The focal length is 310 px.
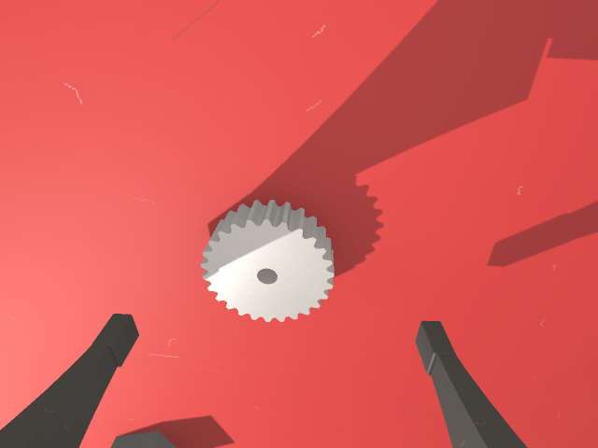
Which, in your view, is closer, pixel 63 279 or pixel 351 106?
pixel 351 106

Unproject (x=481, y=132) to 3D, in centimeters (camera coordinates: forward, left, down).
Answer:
(10.0, -5.8, -2.9)

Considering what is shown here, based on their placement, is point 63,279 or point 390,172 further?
point 63,279

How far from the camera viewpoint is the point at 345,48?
9.0 cm

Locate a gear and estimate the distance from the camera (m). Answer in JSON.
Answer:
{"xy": [273, 251], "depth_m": 0.111}

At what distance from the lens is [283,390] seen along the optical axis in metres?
0.183

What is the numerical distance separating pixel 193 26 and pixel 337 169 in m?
0.061

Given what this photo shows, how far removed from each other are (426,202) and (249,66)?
0.247 ft

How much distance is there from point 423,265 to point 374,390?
92 mm

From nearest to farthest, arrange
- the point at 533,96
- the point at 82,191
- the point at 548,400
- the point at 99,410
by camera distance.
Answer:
the point at 533,96 → the point at 82,191 → the point at 548,400 → the point at 99,410

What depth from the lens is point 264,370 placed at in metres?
0.173

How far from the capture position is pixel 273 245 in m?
0.110

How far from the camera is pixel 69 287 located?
0.148 meters

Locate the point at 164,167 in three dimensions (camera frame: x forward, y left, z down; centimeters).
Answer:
(11.3, 4.8, -2.0)

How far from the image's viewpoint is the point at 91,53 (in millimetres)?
94

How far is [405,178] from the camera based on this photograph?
0.359 ft

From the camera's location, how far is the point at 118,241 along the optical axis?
5.18 inches
